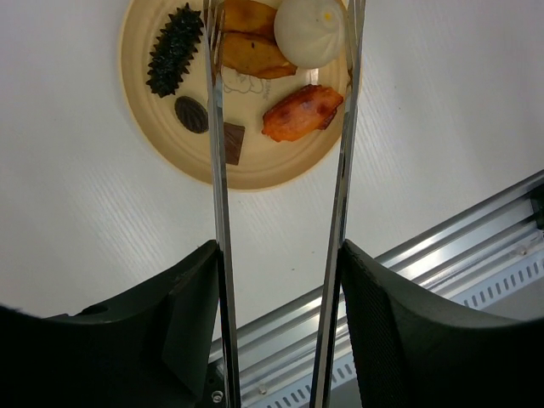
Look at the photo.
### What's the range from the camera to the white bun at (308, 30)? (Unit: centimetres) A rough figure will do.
25 centimetres

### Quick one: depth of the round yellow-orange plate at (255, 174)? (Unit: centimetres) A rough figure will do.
31 centimetres

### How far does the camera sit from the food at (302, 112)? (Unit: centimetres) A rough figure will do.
29 centimetres

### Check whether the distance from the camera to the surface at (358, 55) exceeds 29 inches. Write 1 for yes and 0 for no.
0

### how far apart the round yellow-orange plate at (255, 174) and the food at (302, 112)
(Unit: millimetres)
71 millimetres

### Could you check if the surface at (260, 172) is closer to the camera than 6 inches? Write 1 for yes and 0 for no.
0

